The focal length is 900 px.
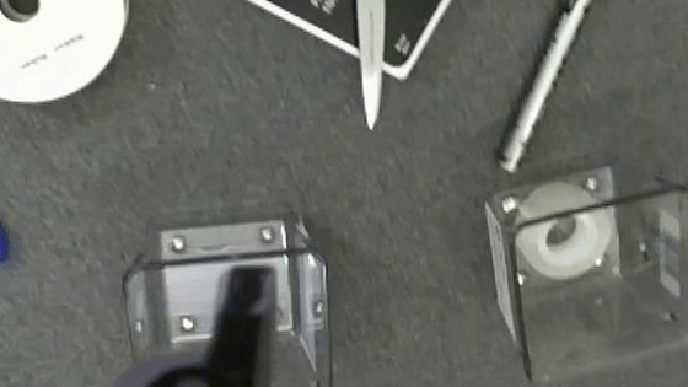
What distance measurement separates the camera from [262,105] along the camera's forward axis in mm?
496

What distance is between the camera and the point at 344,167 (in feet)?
1.694

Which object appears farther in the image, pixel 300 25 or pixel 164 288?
pixel 164 288

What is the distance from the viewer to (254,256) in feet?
1.700

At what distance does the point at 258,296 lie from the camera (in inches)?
5.67

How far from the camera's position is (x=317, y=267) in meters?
0.519

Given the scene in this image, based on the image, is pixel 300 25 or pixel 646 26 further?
pixel 646 26

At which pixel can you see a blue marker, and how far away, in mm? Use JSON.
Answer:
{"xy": [570, 32], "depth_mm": 493}

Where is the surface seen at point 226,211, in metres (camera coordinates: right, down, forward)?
(-0.067, 0.011, 0.516)

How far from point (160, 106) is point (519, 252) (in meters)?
0.222

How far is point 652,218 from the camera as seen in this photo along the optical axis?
0.530 meters

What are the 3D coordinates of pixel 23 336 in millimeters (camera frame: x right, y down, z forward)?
(-186, 83, 525)

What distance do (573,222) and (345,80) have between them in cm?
15.9

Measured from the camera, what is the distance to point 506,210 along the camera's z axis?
0.522 meters

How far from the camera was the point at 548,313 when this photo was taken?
1.781 feet

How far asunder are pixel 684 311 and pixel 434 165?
178mm

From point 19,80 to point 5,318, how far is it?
5.82 inches
